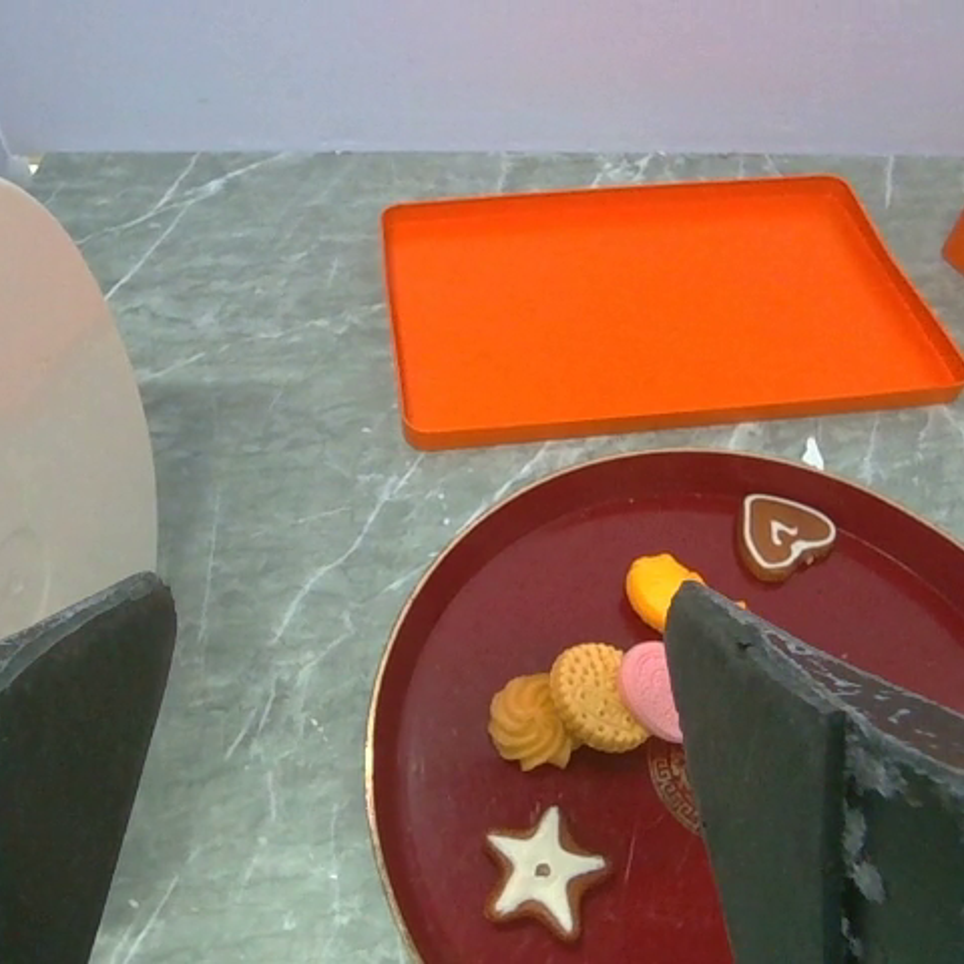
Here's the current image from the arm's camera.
If the photo were cut vertically halfway between the heart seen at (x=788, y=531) and the star, would the heart be on the right or left piece? Answer: right
If the star were shoved sideways into the heart, which side of the star would take the hit, left or right, as the camera sees it? Answer: right
